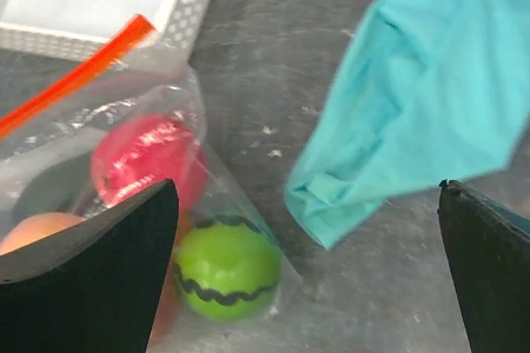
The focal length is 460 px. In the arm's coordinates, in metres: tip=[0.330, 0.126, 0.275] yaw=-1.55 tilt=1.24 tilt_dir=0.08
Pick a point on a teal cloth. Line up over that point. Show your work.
Teal cloth: pixel (451, 62)
Going straight down, the gripper lands at: (357, 258)
Error right in the picture ≈ 0.089 m
Error up in the picture ≈ 0.157 m
Picture right, in the arm's axes = (cos(yaw), sin(yaw)) = (cos(-1.55), sin(-1.55)) = (0.021, -1.000)
Picture up, in the arm's axes = (-sin(yaw), cos(yaw)) = (1.000, 0.021)
Move = error right × picture right + error up × picture up = 0.089 × (0.021, -1.000) + 0.157 × (1.000, 0.021) = (0.159, -0.086) m
Target = tip + move = (0.330, 0.126) + (0.159, -0.086) = (0.489, 0.040) m
Length of the move = √(0.159² + (-0.086)²) = 0.181 m
Lined up to begin with (within 0.02 m)? 0.181 ≥ 0.02, so no
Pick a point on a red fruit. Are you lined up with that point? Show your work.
Red fruit: pixel (151, 150)
Going straight down, the gripper lands at: (357, 258)
Error right in the picture ≈ -0.132 m
Error up in the picture ≈ 0.063 m
Picture right, in the arm's axes = (cos(yaw), sin(yaw)) = (cos(-1.55), sin(-1.55)) = (0.021, -1.000)
Picture up, in the arm's axes = (-sin(yaw), cos(yaw)) = (1.000, 0.021)
Move = error right × picture right + error up × picture up = -0.132 × (0.021, -1.000) + 0.063 × (1.000, 0.021) = (0.060, 0.133) m
Target = tip + move = (0.330, 0.126) + (0.060, 0.133) = (0.390, 0.259) m
Length of the move = √(0.060² + 0.133²) = 0.146 m
Lined up (within 0.02 m)? 0.146 ≥ 0.02, so no
